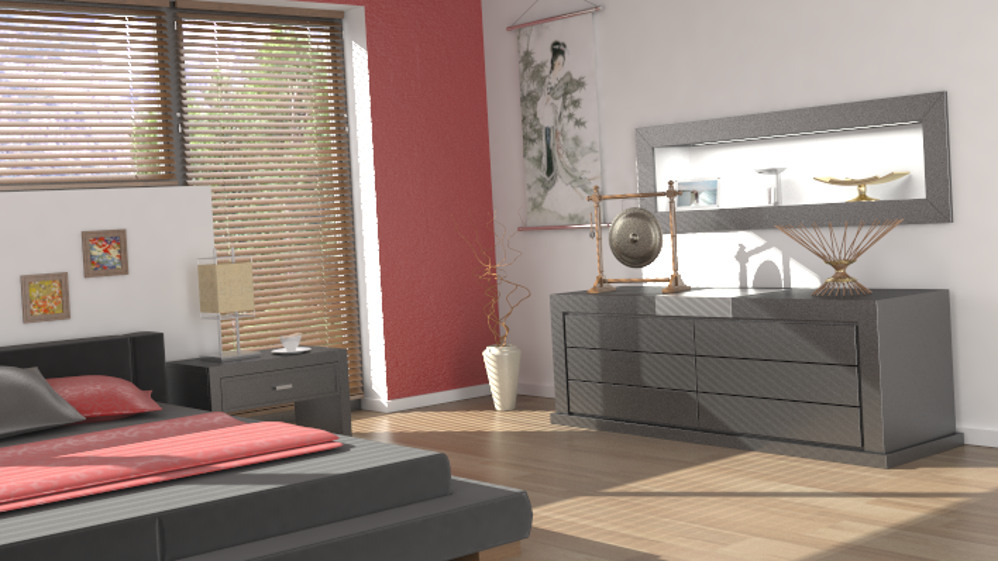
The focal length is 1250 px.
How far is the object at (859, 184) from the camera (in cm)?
529.1
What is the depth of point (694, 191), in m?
5.941
